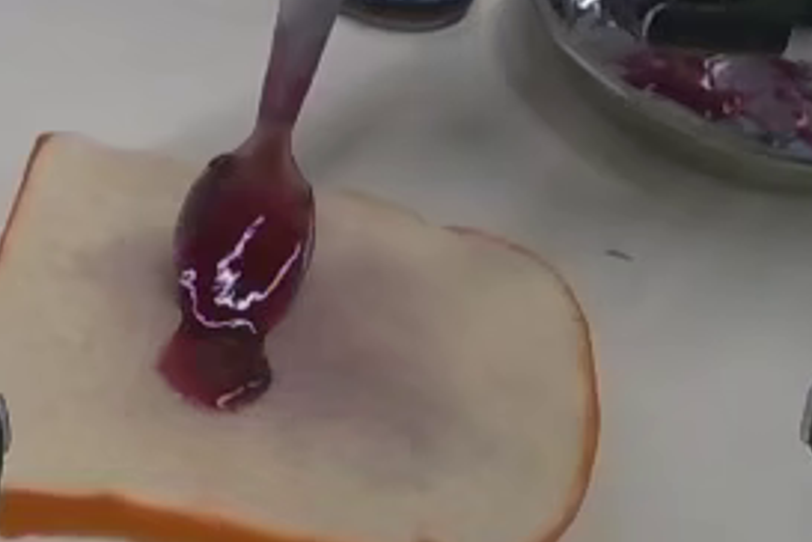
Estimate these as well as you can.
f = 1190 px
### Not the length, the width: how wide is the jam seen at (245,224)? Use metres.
0.027

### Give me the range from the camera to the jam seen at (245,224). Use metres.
0.238

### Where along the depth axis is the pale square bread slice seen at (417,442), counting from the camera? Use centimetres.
23.9

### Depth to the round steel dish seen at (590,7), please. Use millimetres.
375

